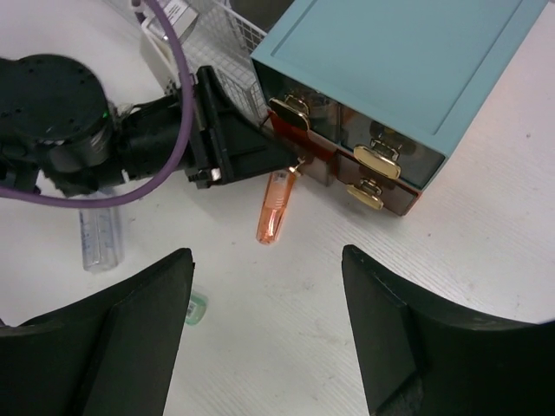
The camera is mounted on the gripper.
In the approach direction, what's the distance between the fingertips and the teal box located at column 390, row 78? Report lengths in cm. approx. 14.3 cm
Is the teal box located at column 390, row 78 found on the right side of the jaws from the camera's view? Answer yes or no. yes
